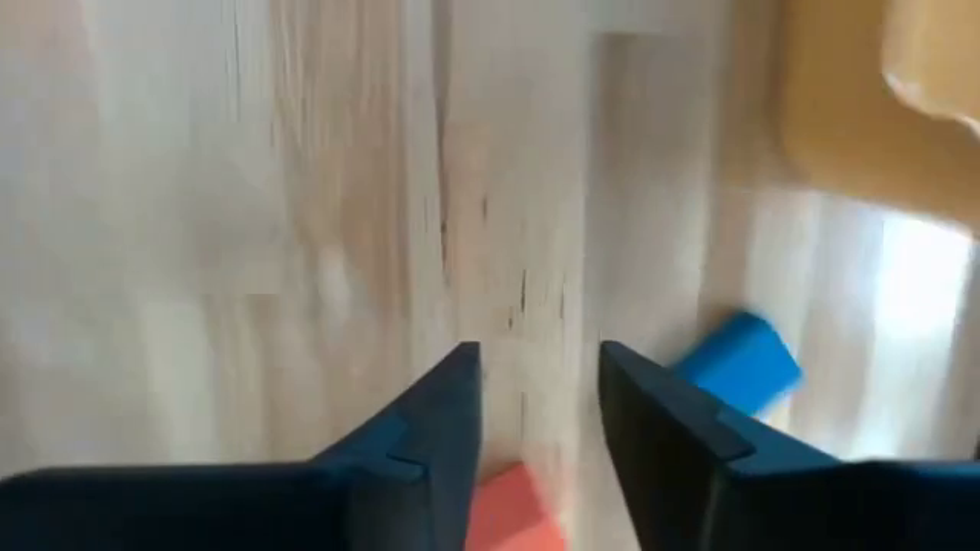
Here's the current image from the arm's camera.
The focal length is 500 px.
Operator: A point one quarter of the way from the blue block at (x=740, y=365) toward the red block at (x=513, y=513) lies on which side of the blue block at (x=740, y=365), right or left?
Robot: left
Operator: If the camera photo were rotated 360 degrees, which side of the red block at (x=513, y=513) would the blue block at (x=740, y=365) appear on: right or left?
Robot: right
